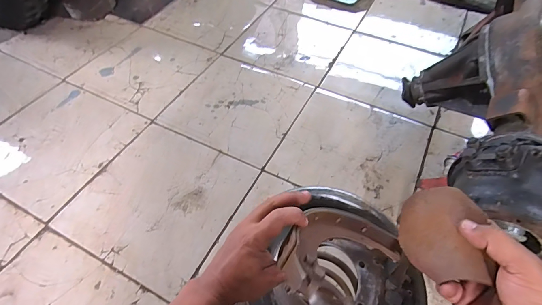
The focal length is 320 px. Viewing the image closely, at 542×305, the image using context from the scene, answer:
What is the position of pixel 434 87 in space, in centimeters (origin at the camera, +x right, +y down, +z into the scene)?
(41.5, -16.4, 80.4)

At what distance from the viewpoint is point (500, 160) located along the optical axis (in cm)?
44.1

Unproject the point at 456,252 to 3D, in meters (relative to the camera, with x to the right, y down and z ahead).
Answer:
(0.163, 0.088, 0.277)

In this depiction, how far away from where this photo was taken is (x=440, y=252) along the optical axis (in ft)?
0.92

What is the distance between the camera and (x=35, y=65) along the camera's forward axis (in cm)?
117.5

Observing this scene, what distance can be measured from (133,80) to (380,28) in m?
1.01

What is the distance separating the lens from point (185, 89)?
43.65 inches

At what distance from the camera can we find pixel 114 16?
1.38 m

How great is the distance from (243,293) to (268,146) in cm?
64.5

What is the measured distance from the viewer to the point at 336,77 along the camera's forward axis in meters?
1.14

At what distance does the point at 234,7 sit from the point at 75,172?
0.98 metres

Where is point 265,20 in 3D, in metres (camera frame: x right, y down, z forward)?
(-0.024, -0.570, 1.369)

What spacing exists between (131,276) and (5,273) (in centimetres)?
29.2

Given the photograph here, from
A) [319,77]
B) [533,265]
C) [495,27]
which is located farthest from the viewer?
[319,77]

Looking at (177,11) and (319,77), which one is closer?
(319,77)

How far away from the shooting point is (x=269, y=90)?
1105mm

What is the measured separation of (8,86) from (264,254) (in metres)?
1.25

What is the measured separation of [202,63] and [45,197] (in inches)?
26.18

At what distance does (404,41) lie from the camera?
129.0 cm

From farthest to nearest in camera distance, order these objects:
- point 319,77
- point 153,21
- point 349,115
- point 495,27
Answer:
point 153,21
point 319,77
point 349,115
point 495,27

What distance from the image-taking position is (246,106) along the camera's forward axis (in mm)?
1055

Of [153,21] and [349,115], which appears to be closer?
[349,115]

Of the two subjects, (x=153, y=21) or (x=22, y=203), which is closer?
(x=22, y=203)
